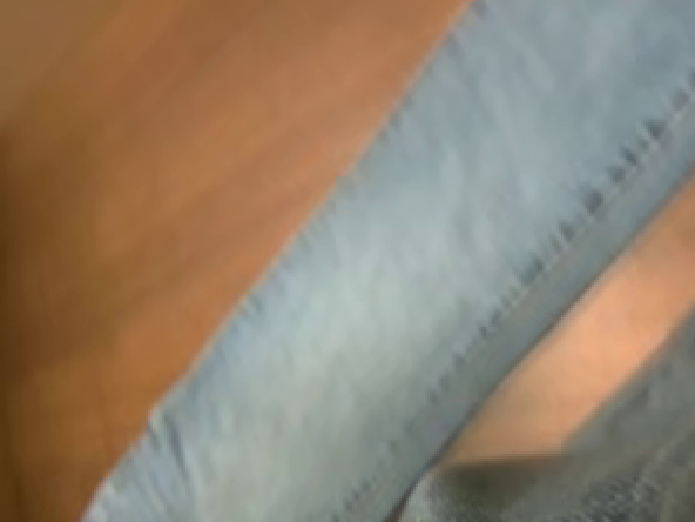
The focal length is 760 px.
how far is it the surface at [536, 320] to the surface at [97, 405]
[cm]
53.0
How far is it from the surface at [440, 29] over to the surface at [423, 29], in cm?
1.3
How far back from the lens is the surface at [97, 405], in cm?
78.3
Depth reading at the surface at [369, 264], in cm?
48.3
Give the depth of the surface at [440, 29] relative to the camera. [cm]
43.1
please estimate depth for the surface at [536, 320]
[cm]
38.9
